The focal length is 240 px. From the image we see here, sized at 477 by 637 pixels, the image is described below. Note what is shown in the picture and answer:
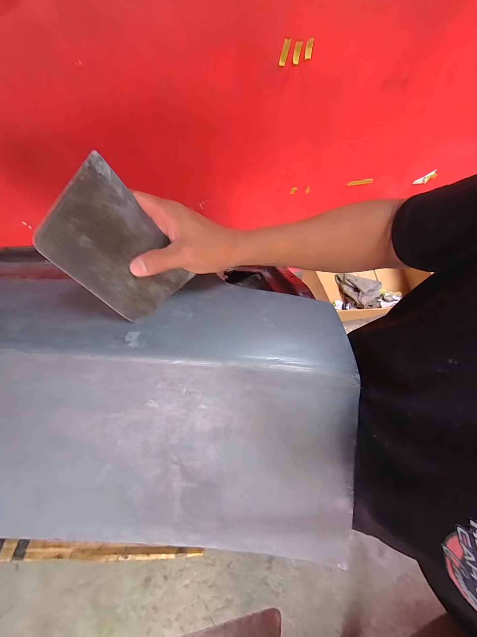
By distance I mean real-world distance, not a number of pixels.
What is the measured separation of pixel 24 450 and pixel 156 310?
0.240 metres

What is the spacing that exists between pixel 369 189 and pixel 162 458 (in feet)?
4.513

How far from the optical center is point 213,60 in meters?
0.657

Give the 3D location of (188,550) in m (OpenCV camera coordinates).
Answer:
(-0.077, 0.356, 0.366)

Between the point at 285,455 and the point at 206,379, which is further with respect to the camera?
the point at 285,455

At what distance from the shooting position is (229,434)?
286 mm

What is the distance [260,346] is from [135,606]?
1504 millimetres

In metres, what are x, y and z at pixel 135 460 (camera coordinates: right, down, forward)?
(-0.129, 0.178, 0.299)

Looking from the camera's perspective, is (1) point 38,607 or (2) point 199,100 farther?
(1) point 38,607

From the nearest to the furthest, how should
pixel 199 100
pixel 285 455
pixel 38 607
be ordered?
pixel 285 455, pixel 199 100, pixel 38 607

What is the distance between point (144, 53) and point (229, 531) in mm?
1123

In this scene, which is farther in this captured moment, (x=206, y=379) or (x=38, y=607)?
(x=38, y=607)

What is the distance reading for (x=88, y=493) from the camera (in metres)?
0.318

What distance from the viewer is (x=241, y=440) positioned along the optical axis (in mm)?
290

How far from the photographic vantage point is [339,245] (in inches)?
11.67

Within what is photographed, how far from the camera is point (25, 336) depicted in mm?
245

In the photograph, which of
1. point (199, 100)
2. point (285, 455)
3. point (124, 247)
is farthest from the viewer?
point (199, 100)

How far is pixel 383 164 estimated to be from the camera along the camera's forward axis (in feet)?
3.446

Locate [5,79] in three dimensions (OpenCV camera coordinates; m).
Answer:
(-0.614, -0.630, 0.628)

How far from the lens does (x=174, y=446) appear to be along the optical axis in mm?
292

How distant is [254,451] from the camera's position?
29.7cm

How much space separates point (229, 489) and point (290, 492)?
3.40 inches

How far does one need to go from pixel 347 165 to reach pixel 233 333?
3.719ft
